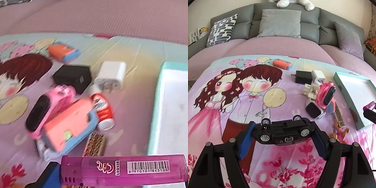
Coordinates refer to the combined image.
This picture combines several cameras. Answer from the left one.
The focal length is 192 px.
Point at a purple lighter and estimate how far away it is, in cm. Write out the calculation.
Pixel: (124, 170)
Opposite edges: (123, 156), (124, 186)
Size in pixels = sqrt((124 - 123)^2 + (186 - 156)^2) = 30 px
Actual size ≈ 1.8 cm
Depth = focal length * actual size / size in pixels = 192 * 1.8 / 30 = 11.5 cm
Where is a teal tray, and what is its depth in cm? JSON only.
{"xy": [151, 139], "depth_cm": 19.1}
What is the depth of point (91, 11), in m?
0.562
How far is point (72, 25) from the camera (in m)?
0.503
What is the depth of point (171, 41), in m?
0.415
